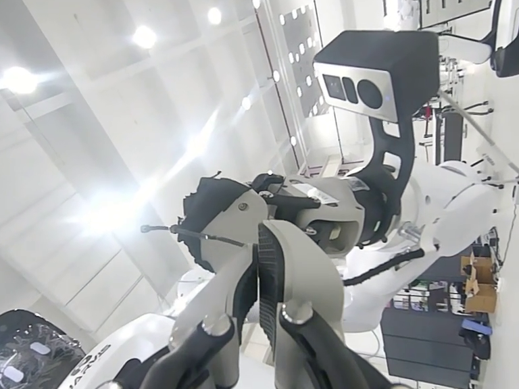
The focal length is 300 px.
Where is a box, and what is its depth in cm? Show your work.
Position in the image: (479, 290)
Edge pixels: (477, 257), (482, 312)
Apparent size = √((482 - 477)² + (312 - 257)²) = 55 px
Actual size ≈ 74.7 cm
Depth = focal length × actual size / apparent size = 300 × 74.7 / 55 = 407.5 cm
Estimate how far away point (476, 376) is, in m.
4.448
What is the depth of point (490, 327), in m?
4.079
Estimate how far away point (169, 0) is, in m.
5.207
